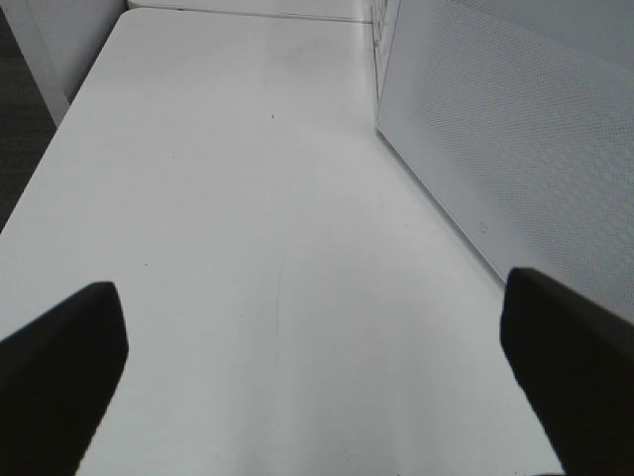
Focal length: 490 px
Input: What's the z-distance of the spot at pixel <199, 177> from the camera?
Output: 48.7 centimeters.
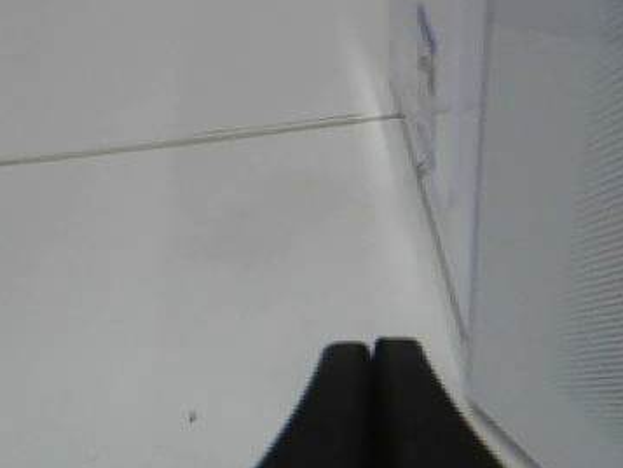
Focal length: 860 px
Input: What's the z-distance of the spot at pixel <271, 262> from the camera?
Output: 44.9 centimeters.
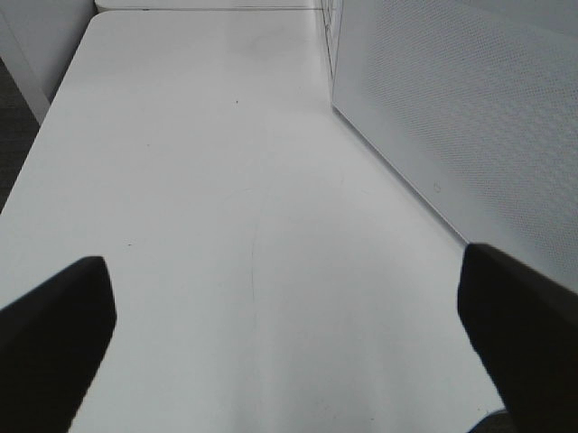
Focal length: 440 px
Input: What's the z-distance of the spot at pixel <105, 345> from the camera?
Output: 11.7 centimeters.
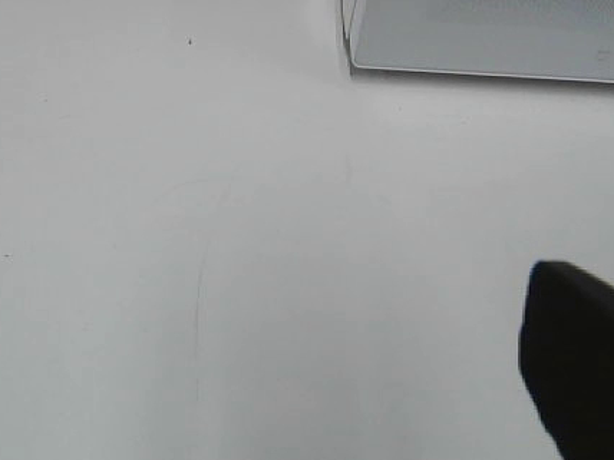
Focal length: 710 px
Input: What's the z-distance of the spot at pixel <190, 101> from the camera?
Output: 50.3 centimeters.
